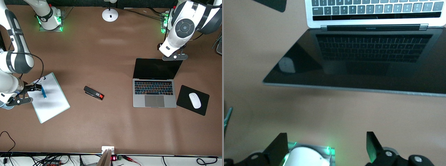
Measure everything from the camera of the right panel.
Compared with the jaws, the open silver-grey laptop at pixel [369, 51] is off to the right.
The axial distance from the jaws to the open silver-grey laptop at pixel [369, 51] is 74 mm.
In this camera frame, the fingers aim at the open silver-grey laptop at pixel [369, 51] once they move up.
